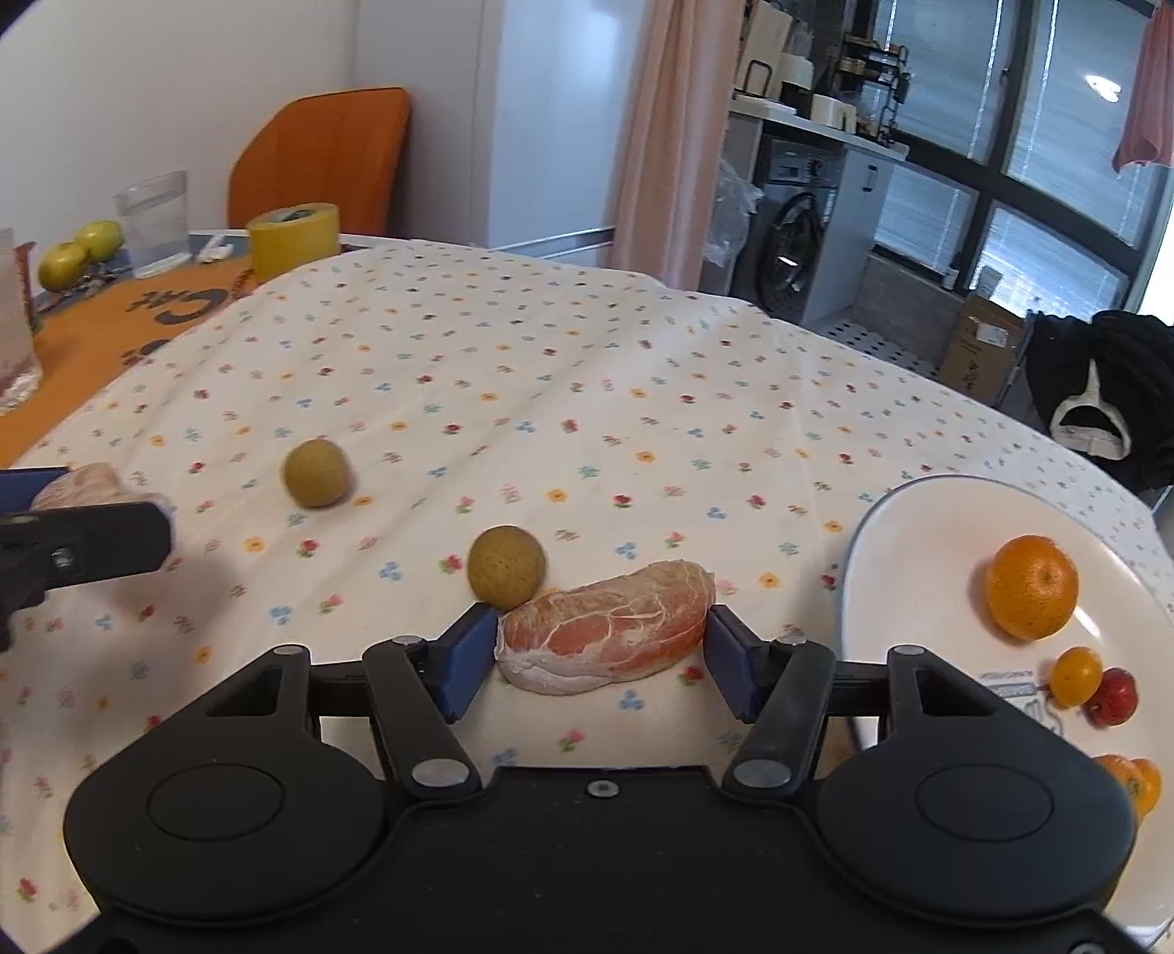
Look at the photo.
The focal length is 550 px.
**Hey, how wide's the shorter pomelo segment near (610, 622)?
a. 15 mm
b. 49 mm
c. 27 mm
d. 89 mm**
c.

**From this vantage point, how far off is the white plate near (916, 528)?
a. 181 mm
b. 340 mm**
a.

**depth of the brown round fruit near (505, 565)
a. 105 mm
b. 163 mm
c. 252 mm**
b.

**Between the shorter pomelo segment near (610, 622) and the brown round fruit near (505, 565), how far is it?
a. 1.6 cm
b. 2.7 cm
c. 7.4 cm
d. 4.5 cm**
d.

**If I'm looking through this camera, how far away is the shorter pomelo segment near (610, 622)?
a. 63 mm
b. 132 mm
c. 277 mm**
b.

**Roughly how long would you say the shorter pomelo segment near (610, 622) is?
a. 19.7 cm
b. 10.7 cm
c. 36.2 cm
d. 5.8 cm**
d.

